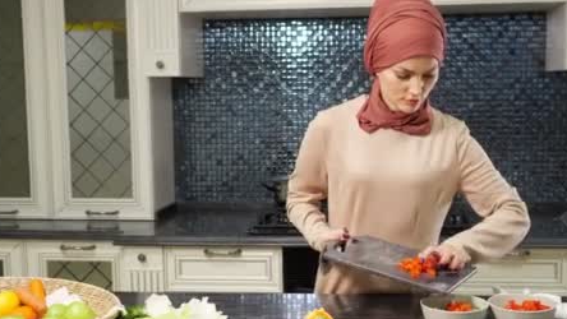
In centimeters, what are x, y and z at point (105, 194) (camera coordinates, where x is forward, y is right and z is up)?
(313, -76, -15)

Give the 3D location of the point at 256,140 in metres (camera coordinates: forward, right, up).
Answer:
(3.44, -0.13, 0.09)

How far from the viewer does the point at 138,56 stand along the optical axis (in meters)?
3.03

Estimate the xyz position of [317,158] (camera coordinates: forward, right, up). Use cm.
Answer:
(198, 9, 0)

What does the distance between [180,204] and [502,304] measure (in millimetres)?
2171

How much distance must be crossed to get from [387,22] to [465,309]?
0.72 metres

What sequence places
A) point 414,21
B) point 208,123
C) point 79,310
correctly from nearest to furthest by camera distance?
point 79,310
point 414,21
point 208,123

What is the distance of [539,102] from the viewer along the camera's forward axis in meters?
3.24

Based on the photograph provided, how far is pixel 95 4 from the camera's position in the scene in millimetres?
3076

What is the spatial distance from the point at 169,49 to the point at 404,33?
150 centimetres

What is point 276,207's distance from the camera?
3.33m

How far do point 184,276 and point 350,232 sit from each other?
110cm

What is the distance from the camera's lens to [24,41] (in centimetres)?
311

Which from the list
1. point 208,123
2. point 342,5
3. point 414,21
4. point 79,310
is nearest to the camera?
point 79,310

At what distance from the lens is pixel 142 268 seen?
286cm

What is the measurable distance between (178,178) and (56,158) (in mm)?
595

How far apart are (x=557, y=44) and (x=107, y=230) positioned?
2001 mm

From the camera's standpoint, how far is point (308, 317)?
147cm

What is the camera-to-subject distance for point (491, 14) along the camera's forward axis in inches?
127

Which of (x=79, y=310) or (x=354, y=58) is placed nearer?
(x=79, y=310)

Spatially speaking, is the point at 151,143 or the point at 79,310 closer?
the point at 79,310

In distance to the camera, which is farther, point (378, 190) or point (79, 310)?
point (378, 190)

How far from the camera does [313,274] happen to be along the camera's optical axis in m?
2.83
